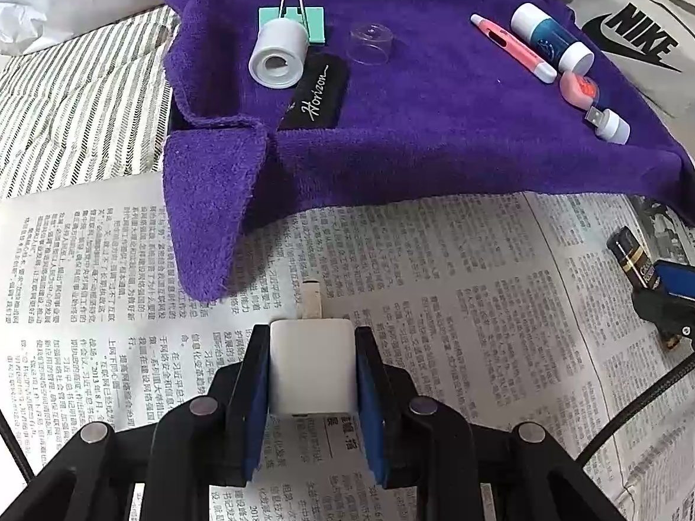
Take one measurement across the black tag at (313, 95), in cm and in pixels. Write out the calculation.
True span ≈ 2.5 cm
Edge pixels: (294, 87), (341, 107)
Span in pixels = √((341 - 294)² + (107 - 87)²) = 51 px
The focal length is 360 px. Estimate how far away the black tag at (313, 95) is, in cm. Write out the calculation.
Depth = focal length · true span / span in pixels = 360 · 2.5 / 51 = 17.6 cm
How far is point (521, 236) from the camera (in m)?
0.154
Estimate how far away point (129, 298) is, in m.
0.128
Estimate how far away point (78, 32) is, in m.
0.221
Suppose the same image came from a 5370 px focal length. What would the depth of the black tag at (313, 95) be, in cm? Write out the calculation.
Depth = focal length · true span / span in pixels = 5370 · 2.5 / 51 = 263.2 cm
